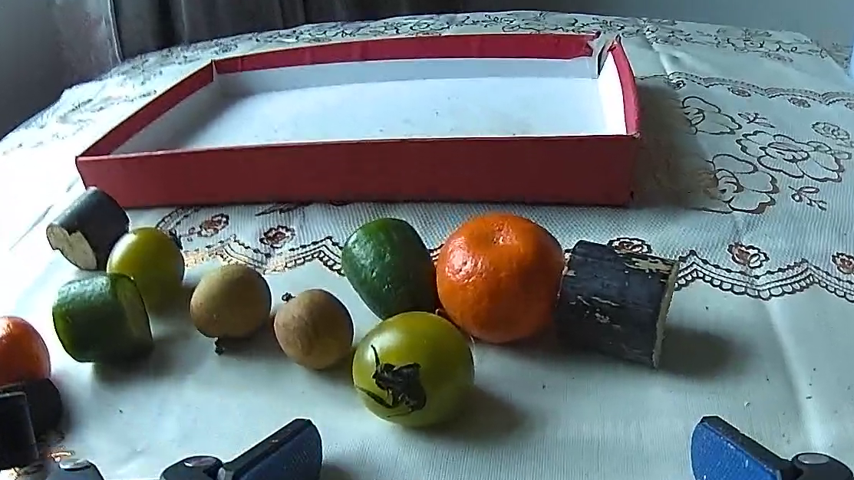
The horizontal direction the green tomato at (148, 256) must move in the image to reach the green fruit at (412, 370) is right.
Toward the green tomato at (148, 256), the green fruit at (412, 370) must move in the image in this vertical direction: up.
